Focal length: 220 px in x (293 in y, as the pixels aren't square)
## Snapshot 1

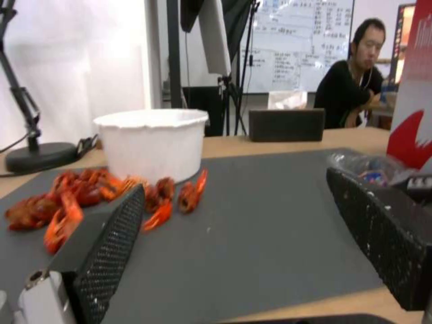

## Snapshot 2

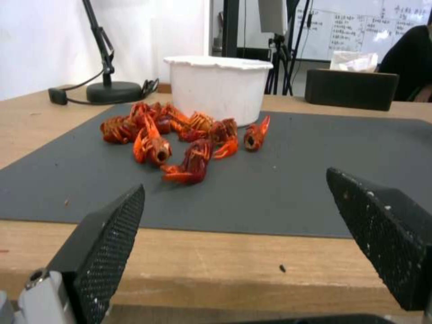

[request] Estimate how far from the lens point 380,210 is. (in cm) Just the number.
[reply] 8.1
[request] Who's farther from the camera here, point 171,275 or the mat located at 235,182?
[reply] mat located at 235,182
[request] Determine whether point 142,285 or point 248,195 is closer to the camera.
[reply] point 142,285
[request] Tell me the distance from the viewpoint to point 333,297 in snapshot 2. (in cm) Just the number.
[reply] 15.8
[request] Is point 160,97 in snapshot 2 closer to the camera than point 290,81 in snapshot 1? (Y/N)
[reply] Y
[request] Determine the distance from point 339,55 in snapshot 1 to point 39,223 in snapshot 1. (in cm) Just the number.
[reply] 314.4
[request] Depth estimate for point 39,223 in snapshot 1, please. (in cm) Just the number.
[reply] 28.9
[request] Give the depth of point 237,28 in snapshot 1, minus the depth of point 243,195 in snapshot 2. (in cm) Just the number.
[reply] 103.9
